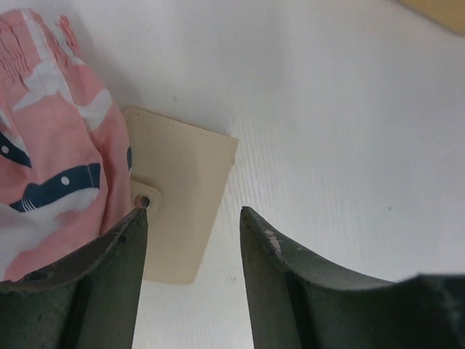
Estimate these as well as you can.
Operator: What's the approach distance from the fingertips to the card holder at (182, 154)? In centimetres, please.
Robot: 6.3 cm.
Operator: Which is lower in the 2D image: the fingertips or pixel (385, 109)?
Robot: The fingertips.
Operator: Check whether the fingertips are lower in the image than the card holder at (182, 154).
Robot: Yes.
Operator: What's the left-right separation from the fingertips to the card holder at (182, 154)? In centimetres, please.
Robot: 0.7 cm left.
